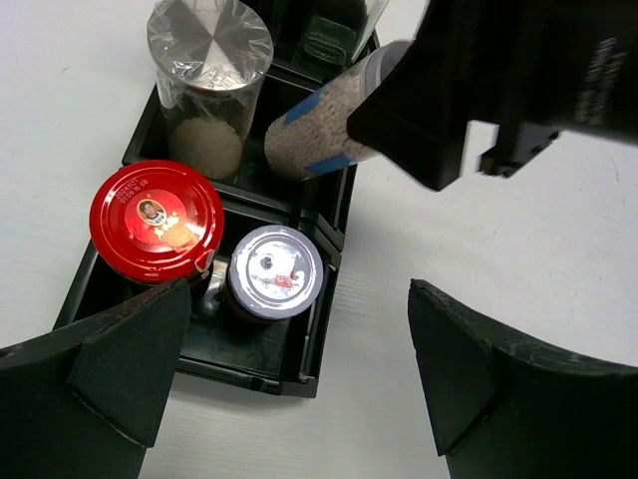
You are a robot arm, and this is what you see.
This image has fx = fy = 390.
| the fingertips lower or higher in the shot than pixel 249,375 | higher |
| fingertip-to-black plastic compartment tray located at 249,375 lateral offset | left by 3 centimetres |
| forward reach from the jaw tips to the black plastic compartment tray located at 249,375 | 1 centimetre |
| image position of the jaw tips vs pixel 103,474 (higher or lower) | higher |
